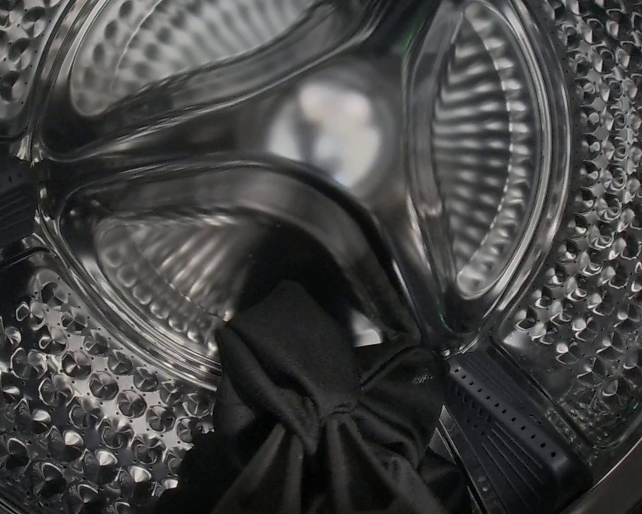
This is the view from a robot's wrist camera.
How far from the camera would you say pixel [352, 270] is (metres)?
0.202 metres
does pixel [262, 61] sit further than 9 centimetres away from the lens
yes
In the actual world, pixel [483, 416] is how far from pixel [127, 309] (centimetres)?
32.6 centimetres
